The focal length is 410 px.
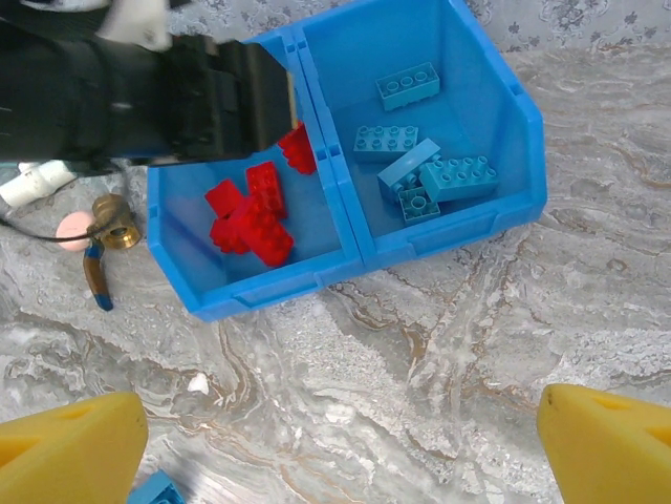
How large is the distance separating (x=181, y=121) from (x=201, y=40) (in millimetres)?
41

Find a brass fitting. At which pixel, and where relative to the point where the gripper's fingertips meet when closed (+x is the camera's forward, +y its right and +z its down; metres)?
(113, 226), offset (0.338, -0.238, -0.063)

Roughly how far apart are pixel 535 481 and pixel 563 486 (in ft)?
0.810

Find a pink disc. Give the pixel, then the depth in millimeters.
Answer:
(71, 226), 467 millimeters

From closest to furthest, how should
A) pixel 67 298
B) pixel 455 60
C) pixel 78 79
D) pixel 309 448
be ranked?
1. pixel 78 79
2. pixel 309 448
3. pixel 455 60
4. pixel 67 298

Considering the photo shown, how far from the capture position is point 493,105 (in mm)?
336

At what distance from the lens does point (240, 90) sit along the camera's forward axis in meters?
0.226

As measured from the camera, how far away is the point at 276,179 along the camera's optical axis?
1.424 feet

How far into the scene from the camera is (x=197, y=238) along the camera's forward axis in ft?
1.244

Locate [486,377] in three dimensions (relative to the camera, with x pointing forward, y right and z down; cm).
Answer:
(32.2, 11.9, 9.9)

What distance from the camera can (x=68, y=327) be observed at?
0.431 m

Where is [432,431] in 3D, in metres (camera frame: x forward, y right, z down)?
(0.314, 0.074, 0.137)

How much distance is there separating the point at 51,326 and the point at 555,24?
64.4cm

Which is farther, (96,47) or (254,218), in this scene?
(254,218)

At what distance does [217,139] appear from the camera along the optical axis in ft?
0.685

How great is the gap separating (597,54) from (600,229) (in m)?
0.219

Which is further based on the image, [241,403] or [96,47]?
[241,403]

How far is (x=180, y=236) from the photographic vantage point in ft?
1.139

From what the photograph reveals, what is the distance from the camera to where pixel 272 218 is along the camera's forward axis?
0.372 m
